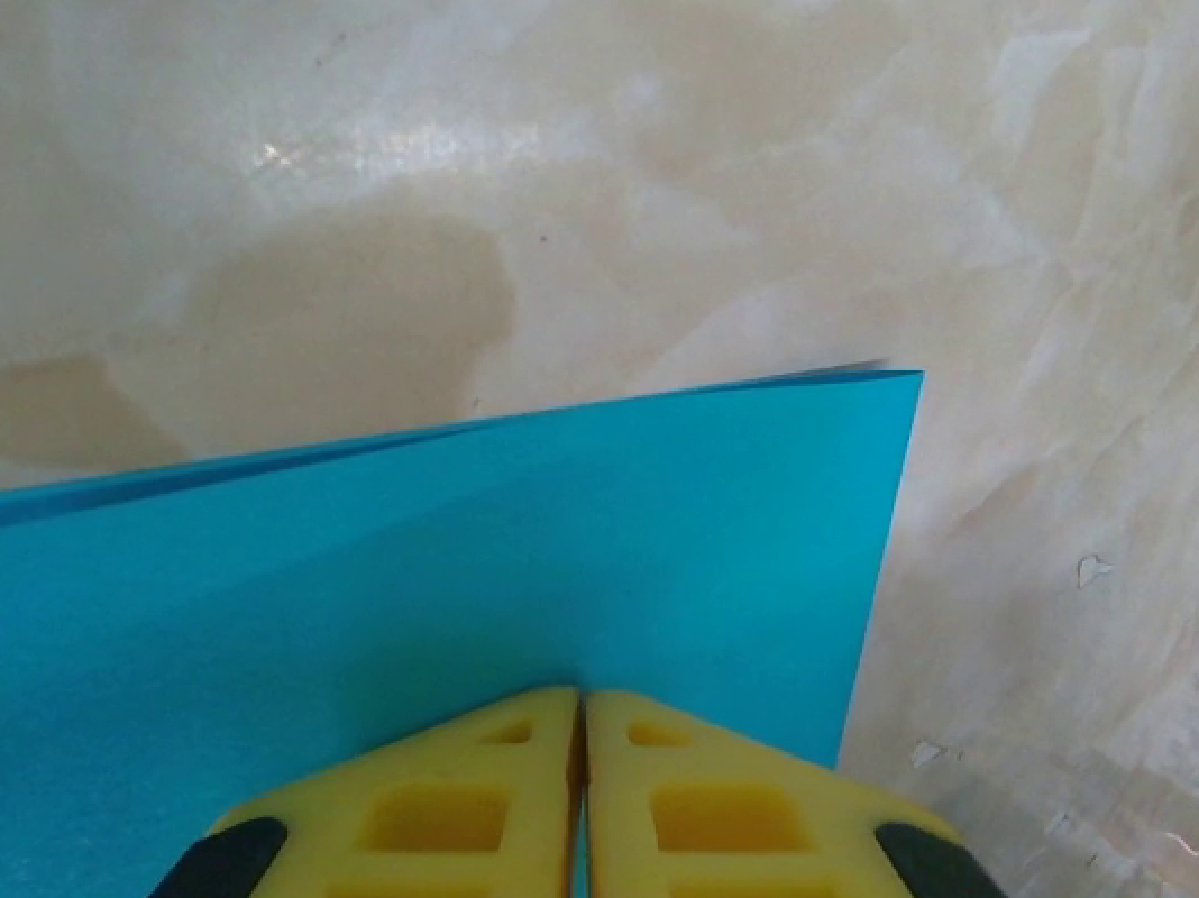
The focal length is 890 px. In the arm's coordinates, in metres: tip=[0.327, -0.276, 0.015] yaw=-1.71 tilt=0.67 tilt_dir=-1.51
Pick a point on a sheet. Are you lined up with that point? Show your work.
Sheet: pixel (432, 582)
Where the gripper would land if lowered vertically: (576, 729)
Error right in the image ~ -0.016 m
Error up in the image ~ 0.024 m
Image right, in the arm's axes = (cos(yaw), sin(yaw)) = (cos(-1.71), sin(-1.71)) = (-0.139, -0.990)
Image up, in the arm's axes = (-sin(yaw), cos(yaw)) = (0.990, -0.139)
Move = error right * image right + error up * image up = -0.016 * (-0.139, -0.990) + 0.024 * (0.990, -0.139) = (0.026, 0.013) m
Target = tip + move = (0.327, -0.276) + (0.026, 0.013) = (0.353, -0.263) m
Distance to move = sqrt(0.026**2 + 0.013**2) = 0.029 m
Lined up (within 0.02 m)? 0.029 >= 0.02, so no
